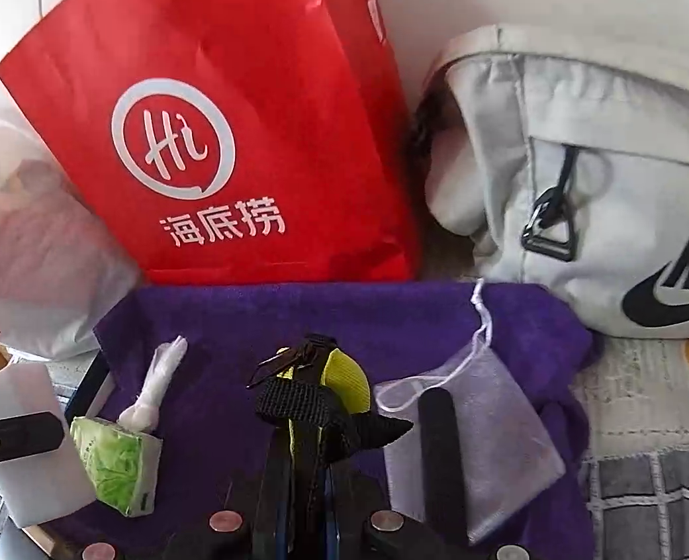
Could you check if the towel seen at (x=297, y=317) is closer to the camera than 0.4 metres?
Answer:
yes
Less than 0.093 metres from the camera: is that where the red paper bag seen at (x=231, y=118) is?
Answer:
no
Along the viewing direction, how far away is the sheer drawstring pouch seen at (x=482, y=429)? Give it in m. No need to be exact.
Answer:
Along the camera's viewing axis, the sheer drawstring pouch seen at (x=482, y=429) is 0.19 metres out.
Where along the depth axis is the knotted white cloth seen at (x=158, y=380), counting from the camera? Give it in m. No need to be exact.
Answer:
From where the picture was taken, the knotted white cloth seen at (x=158, y=380) is about 0.27 metres away.
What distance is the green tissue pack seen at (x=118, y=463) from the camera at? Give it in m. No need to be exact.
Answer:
The z-distance from the camera to the green tissue pack seen at (x=118, y=463) is 0.20 metres.
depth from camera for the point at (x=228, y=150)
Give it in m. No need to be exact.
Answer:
The depth of the point at (x=228, y=150) is 0.22 metres.
